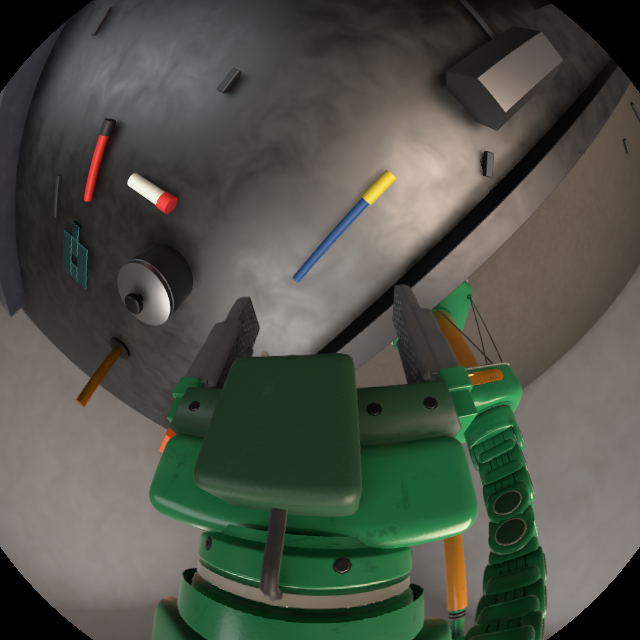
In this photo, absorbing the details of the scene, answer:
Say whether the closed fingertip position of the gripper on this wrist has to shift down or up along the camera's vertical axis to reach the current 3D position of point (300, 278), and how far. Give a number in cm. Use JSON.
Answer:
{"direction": "up", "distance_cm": 4.8}

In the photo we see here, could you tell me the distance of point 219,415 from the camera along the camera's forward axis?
0.144ft

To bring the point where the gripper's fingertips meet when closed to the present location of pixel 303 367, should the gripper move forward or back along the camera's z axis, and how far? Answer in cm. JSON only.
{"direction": "back", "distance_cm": 10.5}

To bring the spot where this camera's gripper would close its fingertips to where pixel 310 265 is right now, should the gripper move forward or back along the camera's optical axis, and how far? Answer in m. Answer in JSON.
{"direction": "forward", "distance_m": 0.143}

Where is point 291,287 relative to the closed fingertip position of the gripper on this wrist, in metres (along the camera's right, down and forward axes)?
(-0.043, -0.038, 0.177)

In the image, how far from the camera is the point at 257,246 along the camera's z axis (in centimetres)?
30.0

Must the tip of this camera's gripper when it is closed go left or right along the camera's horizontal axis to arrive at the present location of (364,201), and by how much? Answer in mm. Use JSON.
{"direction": "right", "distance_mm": 50}

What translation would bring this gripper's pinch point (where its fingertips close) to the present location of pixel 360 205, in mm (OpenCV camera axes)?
(45, -125, 92)

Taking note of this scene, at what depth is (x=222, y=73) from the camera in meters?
0.155

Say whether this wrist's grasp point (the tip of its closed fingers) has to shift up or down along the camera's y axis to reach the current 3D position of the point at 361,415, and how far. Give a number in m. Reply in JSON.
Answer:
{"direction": "down", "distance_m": 0.036}

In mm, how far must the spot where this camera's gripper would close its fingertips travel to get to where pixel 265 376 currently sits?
109

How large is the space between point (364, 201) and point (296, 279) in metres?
0.135

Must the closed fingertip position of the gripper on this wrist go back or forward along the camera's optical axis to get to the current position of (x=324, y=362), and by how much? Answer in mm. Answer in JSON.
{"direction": "back", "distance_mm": 104}

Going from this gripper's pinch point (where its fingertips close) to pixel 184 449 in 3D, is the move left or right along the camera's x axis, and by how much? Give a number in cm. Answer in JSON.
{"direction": "left", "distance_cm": 4.3}

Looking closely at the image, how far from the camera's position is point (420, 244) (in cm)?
28.5

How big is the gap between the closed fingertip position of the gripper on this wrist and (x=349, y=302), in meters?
0.192

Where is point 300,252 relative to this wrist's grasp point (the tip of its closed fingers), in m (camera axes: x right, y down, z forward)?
(-0.028, -0.081, 0.145)

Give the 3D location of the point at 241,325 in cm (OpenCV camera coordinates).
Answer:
(-4.5, 0.3, 13.2)
